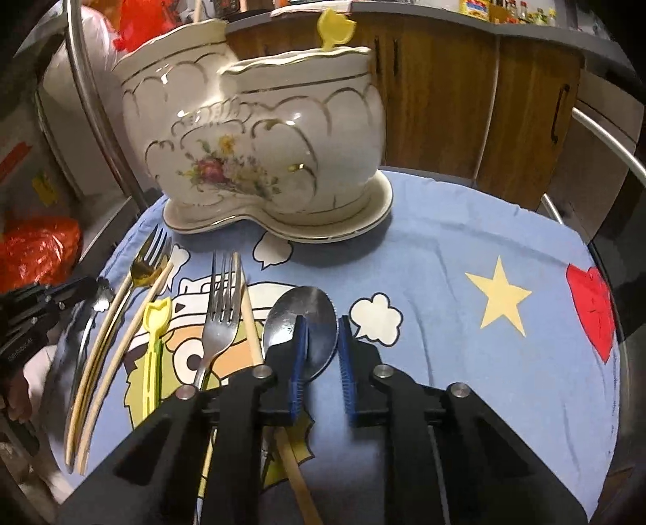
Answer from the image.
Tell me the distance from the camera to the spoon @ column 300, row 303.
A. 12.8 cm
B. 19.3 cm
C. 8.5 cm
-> A.
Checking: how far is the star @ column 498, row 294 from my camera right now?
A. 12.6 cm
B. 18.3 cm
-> A.
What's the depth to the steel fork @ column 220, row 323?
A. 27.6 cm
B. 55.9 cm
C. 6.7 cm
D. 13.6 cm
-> D.
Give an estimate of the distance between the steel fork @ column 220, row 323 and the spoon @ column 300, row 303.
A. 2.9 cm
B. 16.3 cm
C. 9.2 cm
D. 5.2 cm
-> D.
